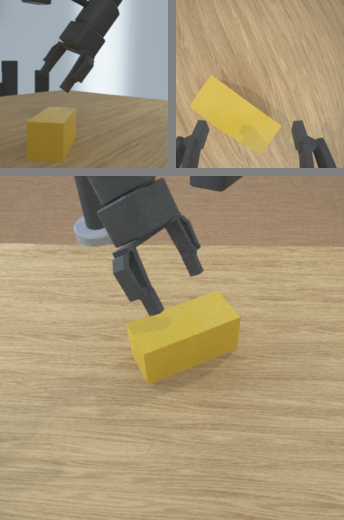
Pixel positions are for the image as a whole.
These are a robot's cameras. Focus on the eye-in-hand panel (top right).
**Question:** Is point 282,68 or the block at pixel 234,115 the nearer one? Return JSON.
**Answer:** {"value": "block at pixel 234,115"}

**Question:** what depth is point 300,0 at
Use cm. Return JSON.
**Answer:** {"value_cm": 29.8}

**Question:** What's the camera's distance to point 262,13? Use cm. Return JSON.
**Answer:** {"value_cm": 27.0}

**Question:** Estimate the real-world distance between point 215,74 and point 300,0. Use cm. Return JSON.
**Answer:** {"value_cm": 30.2}

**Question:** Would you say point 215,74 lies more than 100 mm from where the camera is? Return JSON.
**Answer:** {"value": true}

